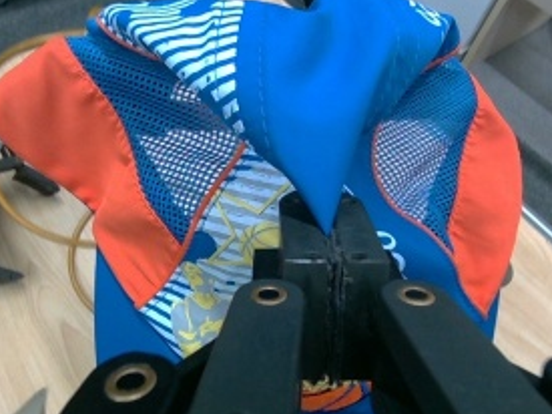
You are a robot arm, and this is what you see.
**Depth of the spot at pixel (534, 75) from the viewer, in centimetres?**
159 centimeters

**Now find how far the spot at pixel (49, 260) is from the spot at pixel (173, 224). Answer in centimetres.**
34 centimeters

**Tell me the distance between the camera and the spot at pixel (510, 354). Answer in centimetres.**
43 centimeters

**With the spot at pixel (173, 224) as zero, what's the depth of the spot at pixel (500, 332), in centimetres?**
30 centimeters

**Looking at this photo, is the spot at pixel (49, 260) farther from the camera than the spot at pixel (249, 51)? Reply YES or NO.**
YES

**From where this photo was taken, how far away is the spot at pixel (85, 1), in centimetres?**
156 centimeters

